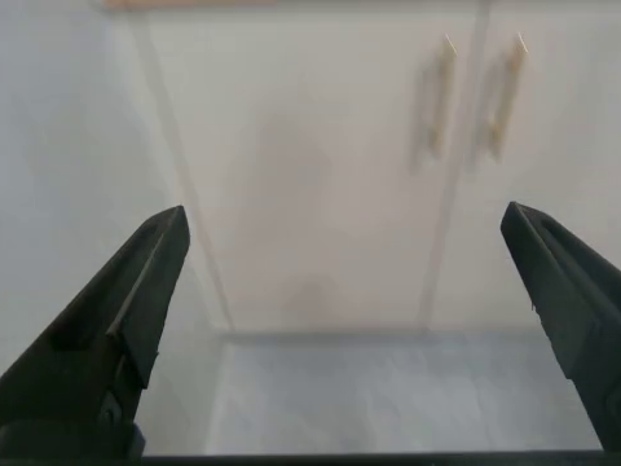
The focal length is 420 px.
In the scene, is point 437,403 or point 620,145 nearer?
point 620,145

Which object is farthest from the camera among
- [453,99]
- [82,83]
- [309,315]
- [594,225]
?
[309,315]

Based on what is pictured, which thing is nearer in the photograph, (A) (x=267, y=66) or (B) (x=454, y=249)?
(A) (x=267, y=66)

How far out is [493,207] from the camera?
672 mm

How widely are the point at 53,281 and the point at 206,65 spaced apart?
30.1 cm

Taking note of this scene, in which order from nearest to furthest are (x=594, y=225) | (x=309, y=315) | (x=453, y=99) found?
(x=453, y=99) < (x=594, y=225) < (x=309, y=315)

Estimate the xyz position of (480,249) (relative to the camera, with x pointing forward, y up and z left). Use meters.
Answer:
(0.735, -0.028, -0.297)

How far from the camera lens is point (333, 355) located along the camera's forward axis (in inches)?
38.14

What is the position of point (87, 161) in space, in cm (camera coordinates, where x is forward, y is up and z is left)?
(44.9, 7.6, 23.6)

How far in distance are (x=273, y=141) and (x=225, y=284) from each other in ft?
1.017

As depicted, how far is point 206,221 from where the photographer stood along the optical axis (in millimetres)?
682

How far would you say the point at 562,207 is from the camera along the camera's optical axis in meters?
0.676

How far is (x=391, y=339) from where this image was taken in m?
0.995

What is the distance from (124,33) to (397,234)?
0.481 metres

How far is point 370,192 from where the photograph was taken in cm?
64.8

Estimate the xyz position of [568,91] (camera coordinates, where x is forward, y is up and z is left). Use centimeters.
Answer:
(54.4, 18.5, -33.6)

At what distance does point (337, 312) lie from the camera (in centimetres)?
84.0

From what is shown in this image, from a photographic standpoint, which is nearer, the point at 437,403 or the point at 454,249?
the point at 454,249

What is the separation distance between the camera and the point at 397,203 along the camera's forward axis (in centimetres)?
66.2

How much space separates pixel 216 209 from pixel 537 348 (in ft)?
2.654

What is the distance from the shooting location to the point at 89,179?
45.0 cm

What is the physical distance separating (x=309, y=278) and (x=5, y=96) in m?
0.527

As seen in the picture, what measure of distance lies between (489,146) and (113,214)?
504 millimetres
